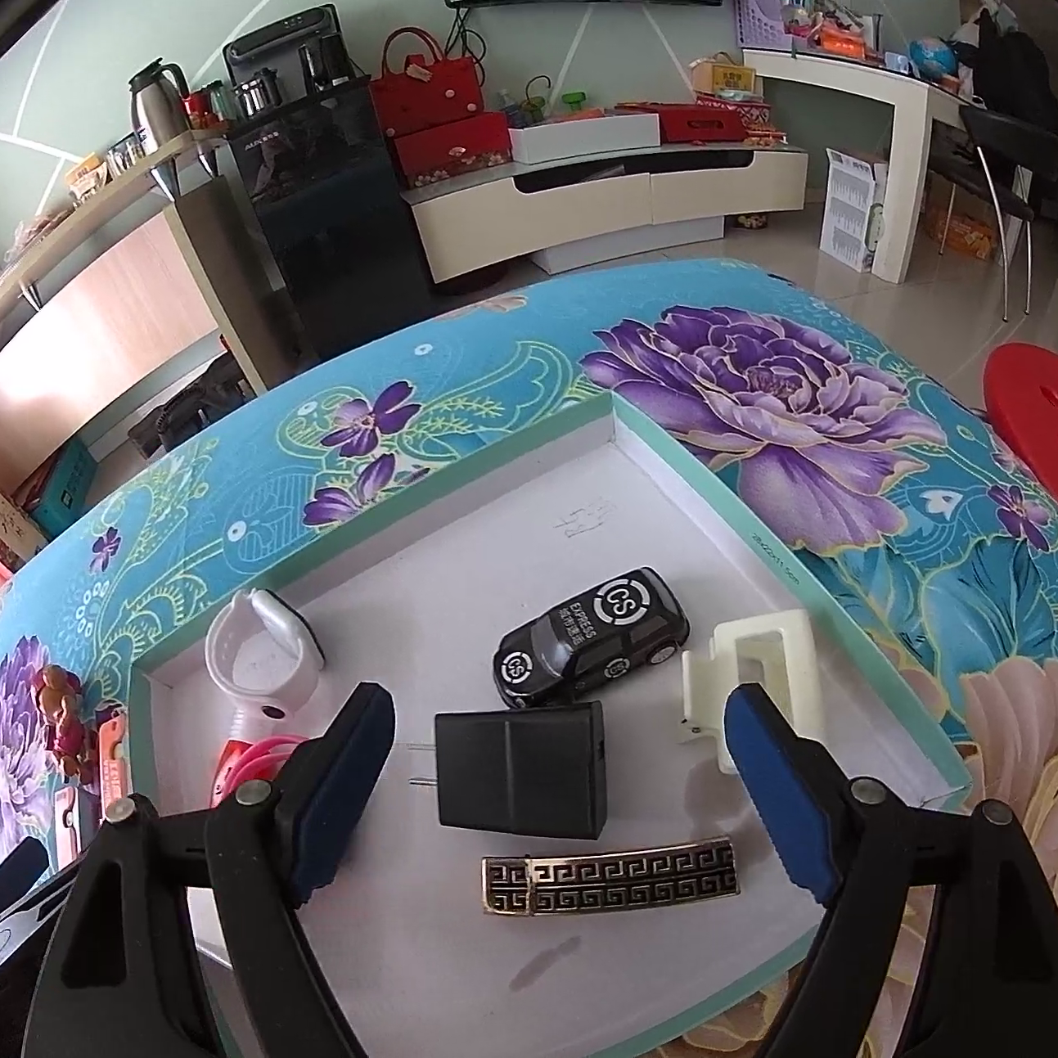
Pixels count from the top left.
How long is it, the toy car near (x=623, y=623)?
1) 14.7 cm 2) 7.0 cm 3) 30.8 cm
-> 2
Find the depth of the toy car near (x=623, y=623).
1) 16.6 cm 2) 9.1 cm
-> 1
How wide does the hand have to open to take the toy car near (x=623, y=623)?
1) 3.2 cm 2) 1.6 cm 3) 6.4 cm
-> 1
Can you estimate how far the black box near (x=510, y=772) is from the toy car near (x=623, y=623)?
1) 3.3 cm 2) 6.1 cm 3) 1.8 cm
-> 2
